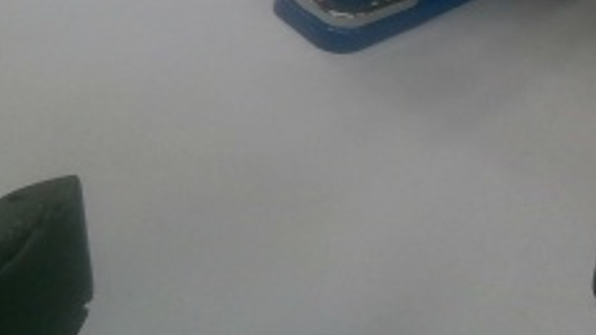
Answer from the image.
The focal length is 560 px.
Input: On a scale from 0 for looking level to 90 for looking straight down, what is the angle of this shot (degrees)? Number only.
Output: 46
